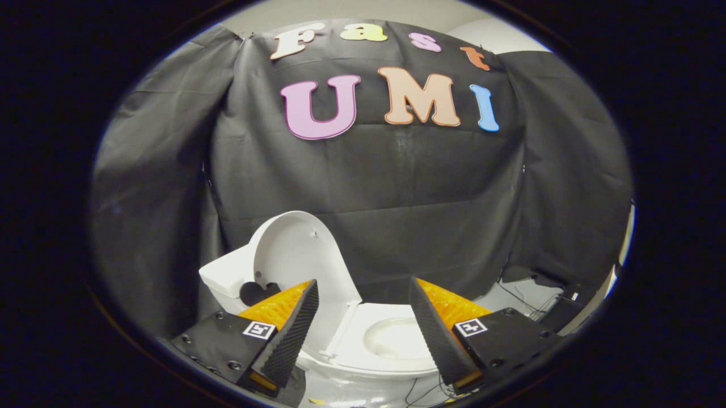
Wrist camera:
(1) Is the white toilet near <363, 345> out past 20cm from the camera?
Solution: yes
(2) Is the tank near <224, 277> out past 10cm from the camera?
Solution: yes
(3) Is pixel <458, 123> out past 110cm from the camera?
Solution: no
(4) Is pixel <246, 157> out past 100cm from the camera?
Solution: no
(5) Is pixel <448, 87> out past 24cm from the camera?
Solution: yes
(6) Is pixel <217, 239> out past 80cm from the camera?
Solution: no
